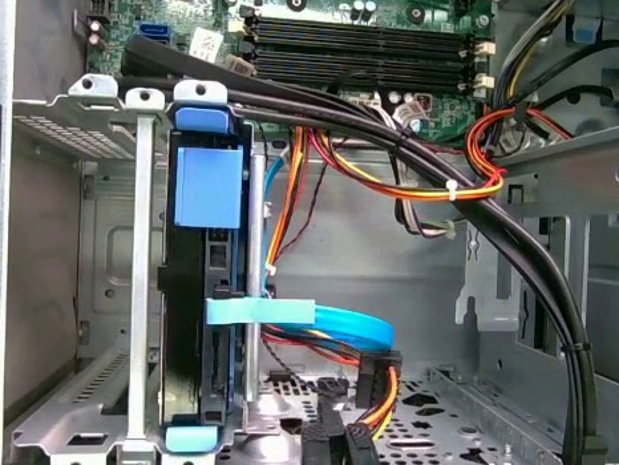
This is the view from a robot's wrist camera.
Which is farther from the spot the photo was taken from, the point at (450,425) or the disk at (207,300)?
the point at (450,425)
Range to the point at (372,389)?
roughly 19.5 cm
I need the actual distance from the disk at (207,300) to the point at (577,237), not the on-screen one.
roughly 17.5 cm
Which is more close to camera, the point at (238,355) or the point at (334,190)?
the point at (238,355)
